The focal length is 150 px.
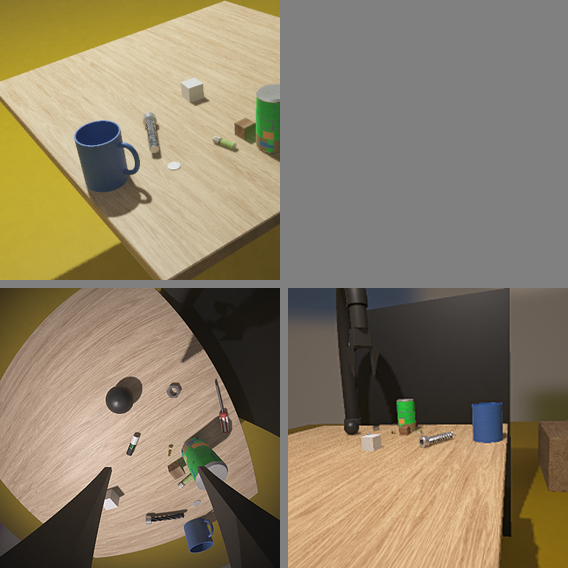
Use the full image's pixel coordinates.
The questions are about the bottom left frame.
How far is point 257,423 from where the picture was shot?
68.6 cm

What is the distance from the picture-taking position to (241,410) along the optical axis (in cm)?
79.9

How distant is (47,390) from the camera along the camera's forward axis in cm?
30.4

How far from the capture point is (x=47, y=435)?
1.117 ft

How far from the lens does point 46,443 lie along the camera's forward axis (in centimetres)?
34.8

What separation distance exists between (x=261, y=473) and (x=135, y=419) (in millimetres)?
1693

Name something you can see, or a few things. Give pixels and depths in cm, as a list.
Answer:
- nut [176,393]: 29.2 cm
- block [176,470]: 32.6 cm
- can [202,457]: 24.4 cm
- screwdriver [223,414]: 29.4 cm
- battery [132,445]: 32.6 cm
- bolt [169,449]: 33.3 cm

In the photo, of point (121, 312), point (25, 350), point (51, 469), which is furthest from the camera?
point (51, 469)

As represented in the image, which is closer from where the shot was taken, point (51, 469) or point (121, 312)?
point (121, 312)

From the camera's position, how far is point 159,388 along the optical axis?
30.1cm

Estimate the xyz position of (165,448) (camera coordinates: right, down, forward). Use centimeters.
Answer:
(6.2, 5.0, 34.3)

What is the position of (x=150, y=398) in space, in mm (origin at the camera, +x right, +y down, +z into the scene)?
(23, -63, 308)

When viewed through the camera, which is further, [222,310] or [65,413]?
[222,310]

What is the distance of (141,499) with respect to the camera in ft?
1.297

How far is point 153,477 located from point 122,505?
0.144 m

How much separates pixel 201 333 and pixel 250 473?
75.9 centimetres

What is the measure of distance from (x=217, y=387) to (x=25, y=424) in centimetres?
51.4

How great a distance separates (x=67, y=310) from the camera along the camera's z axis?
242 mm
